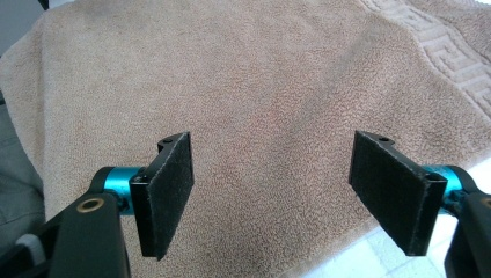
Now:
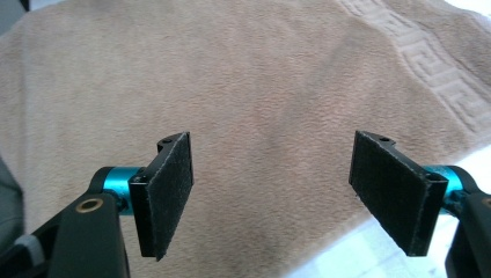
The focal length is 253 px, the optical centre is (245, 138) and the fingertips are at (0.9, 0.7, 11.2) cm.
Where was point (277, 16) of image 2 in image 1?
[294, 13]
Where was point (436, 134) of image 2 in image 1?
[462, 130]
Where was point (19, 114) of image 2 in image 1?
[42, 109]
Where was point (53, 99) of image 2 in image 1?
[72, 93]
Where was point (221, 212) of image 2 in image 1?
[239, 207]
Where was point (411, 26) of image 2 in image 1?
[432, 21]
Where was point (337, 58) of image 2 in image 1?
[356, 53]
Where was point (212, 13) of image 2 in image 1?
[228, 9]
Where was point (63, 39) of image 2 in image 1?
[80, 36]
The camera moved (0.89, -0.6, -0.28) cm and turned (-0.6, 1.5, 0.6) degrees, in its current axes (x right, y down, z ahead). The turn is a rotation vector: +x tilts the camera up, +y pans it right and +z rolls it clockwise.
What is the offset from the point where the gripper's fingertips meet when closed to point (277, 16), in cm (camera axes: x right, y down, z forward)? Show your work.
Same point in image 1: (294, 13)
Lens distortion: small
Without the rotation = (294, 13) rotated by (0.6, -1.5, -0.6) degrees = (286, 10)
Disparity in x = 286 - 277 = 9 px, too small to triangulate
Depth ~ 25.9 cm
Right of the camera = (x - centre x) * depth / focal length = (277 - 245) * 25.9 / 253 = 3.3 cm
Down from the camera = (y - centre y) * depth / focal length = (16 - 138) * 25.9 / 253 = -12.5 cm
Offset = (right, down, depth) - fingertips = (3.3, -12.5, 25.9) - (0.9, 0.7, 11.2) = (2.4, -13.2, 14.7) cm
If I closed now, would that point be between the fingertips? no
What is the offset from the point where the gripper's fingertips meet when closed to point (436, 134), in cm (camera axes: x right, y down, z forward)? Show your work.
Same point in image 1: (462, 130)
Lens distortion: small
Without the rotation = (462, 130) rotated by (0.6, -1.5, -0.6) degrees = (451, 125)
Disparity in x = 451 - 436 = 15 px
Pixels from centre = 451 - 245 = 206 px
Depth = (focal length * move right - pixels from centre * move ahead) / disparity = (253 * 0.89 - 206 * (-0.28)) / 15 = (225.17 - (-57.68)) / 15 = 282.85 / 15 = 18.9 cm
Right of the camera ~ 14.5 cm
Down from the camera ~ -0.3 cm
Offset = (right, down, depth) - fingertips = (14.5, -0.3, 18.9) - (0.9, 0.7, 11.2) = (13.6, -1.0, 7.7) cm
If I closed now, would that point be between the fingertips? no
